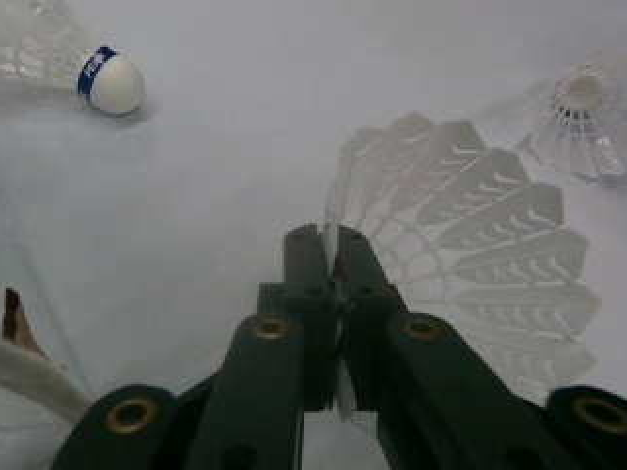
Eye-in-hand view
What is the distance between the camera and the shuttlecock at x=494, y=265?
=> 15.3 centimeters
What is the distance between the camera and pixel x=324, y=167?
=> 20.5 centimeters
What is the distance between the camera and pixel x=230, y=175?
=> 18.9 centimeters
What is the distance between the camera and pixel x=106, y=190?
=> 17.0 centimeters
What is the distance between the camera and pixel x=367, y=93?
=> 24.6 centimeters
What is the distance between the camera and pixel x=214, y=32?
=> 25.0 centimeters
